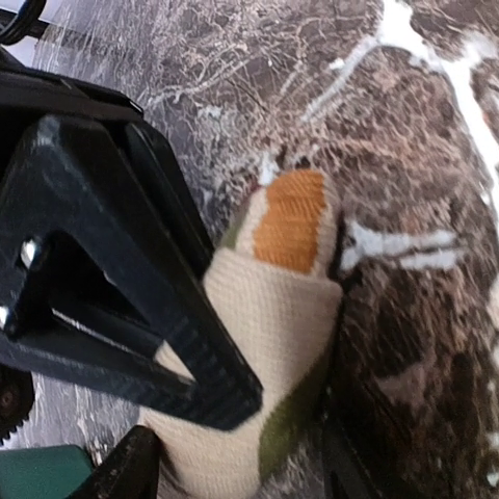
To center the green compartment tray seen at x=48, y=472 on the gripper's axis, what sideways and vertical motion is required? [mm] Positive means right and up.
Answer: (-129, -129)
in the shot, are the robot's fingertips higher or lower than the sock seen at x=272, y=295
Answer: lower
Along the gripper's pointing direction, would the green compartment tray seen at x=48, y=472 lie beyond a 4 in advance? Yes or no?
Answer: no
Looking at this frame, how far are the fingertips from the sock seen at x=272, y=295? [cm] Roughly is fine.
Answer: 5
